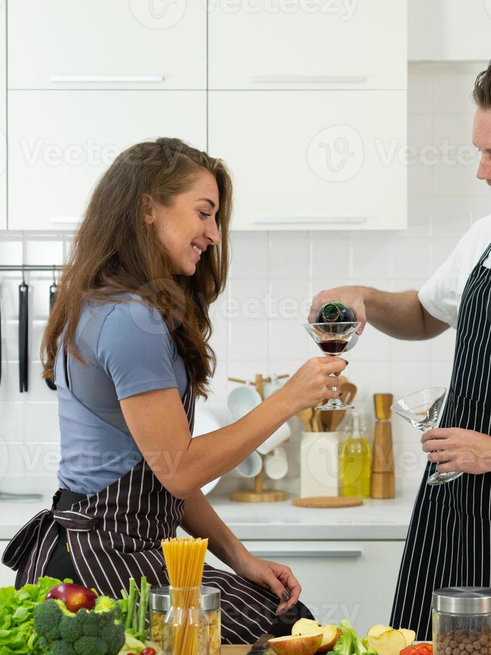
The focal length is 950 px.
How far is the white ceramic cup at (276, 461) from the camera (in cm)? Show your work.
Edge pixels: (279, 447), (279, 480)
Real size ≈ 11.2 cm
Apparent size = 480 - 447 = 33 px
Depth = focal length · real size / apparent size = 950 · 11.2 / 33 = 322.4 cm
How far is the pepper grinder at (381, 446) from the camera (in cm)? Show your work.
Edge pixels: (383, 392), (382, 499)
Real size ≈ 35.8 cm
Apparent size = √((383 - 382)² + (499 - 392)²) = 107 px
Depth = focal length · real size / apparent size = 950 · 35.8 / 107 = 317.9 cm
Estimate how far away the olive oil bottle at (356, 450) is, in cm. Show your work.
Edge pixels: (354, 410), (354, 497)
Real size ≈ 29.0 cm
Apparent size = 497 - 410 = 87 px
Depth = focal length · real size / apparent size = 950 · 29.0 / 87 = 316.7 cm
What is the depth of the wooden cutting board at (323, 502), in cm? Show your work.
Edge pixels: (291, 502), (364, 502)
Real size ≈ 23.2 cm
Apparent size = 364 - 291 = 73 px
Depth = focal length · real size / apparent size = 950 · 23.2 / 73 = 301.9 cm
